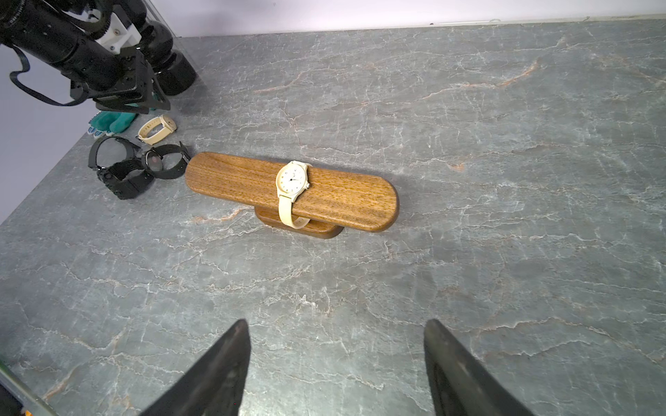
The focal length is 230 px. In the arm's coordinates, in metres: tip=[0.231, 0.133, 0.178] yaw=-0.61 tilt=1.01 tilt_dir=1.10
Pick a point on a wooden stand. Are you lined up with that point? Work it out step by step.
Wooden stand: pixel (345, 200)
Spot straight below the gripper: (369, 345)
Error right in the picture ≈ -0.009 m
Error up in the picture ≈ 0.109 m
Picture right, in the arm's axes = (cos(yaw), sin(yaw)) = (cos(-0.61), sin(-0.61)) = (0.820, -0.573)
Picture up, in the arm's axes = (-sin(yaw), cos(yaw)) = (0.573, 0.820)
Move = error right × picture right + error up × picture up = -0.009 × (0.820, -0.573) + 0.109 × (0.573, 0.820) = (0.055, 0.095) m
New position = tip + move = (0.231, 0.133) + (0.055, 0.095) = (0.286, 0.228) m
Distance to move = √(0.055² + 0.095²) = 0.110 m
Lined up (within 0.02 m)? 0.110 ≥ 0.02, so no
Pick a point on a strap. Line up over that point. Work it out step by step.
Strap: pixel (169, 174)
Spot straight below the gripper: (369, 345)
Error right in the picture ≈ -0.318 m
Error up in the picture ≈ 0.229 m
Picture right, in the arm's axes = (cos(yaw), sin(yaw)) = (cos(-0.61), sin(-0.61)) = (0.820, -0.573)
Picture up, in the arm's axes = (-sin(yaw), cos(yaw)) = (0.573, 0.820)
Move = error right × picture right + error up × picture up = -0.318 × (0.820, -0.573) + 0.229 × (0.573, 0.820) = (-0.130, 0.370) m
New position = tip + move = (0.231, 0.133) + (-0.130, 0.370) = (0.101, 0.503) m
Distance to move = √((-0.130)² + 0.370²) = 0.392 m
Lined up already (within 0.02 m)? 0.392 ≥ 0.02, so no
